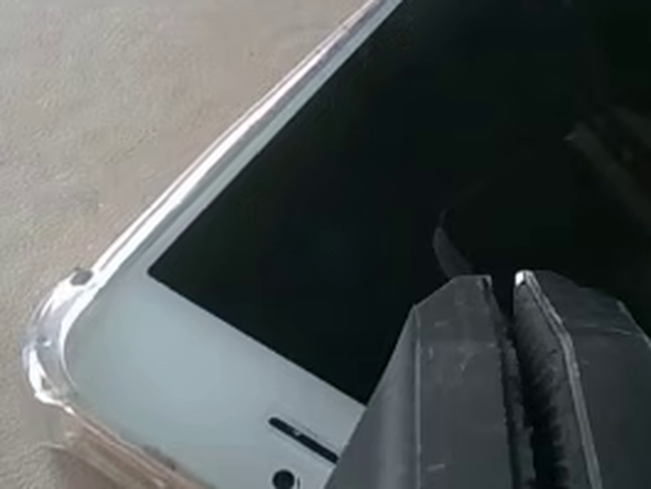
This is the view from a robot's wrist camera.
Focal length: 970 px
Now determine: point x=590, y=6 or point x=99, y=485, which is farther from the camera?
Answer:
Point x=590, y=6.
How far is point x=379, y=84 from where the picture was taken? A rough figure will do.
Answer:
13 cm.
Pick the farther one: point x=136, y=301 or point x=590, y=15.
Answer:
Point x=590, y=15.
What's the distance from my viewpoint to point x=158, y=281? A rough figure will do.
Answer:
11 cm.
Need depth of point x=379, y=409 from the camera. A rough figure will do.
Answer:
7 cm.
